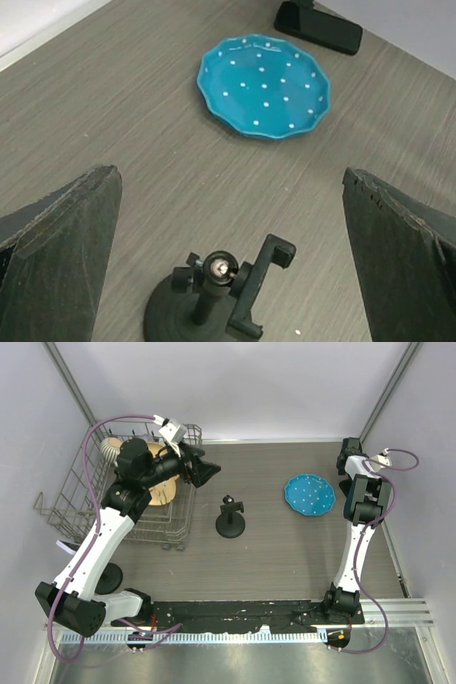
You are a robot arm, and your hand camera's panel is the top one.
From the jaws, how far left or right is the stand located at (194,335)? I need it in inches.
1.7 inches to the left.
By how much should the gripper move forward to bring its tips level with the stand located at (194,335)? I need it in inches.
1.5 inches.
